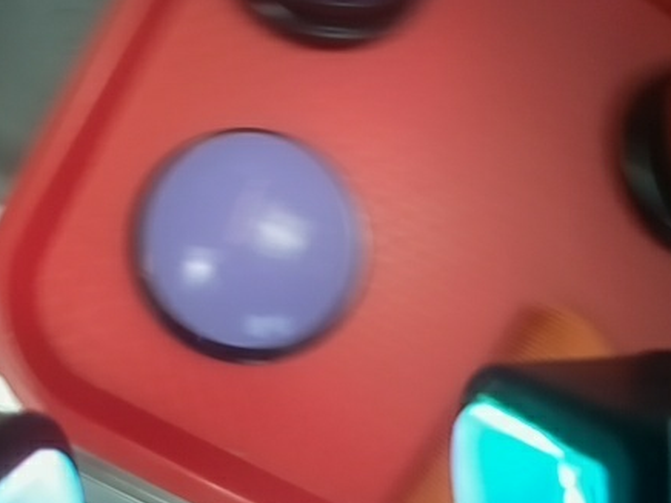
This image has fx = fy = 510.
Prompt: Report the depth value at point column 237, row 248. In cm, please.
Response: I'd say 15.9 cm.

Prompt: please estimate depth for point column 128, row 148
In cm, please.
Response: Point column 128, row 148 sits about 19.0 cm away.

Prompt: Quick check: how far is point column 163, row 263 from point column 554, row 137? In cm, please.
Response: Approximately 17.0 cm.

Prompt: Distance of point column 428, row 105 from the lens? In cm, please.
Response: 21.5 cm or so.

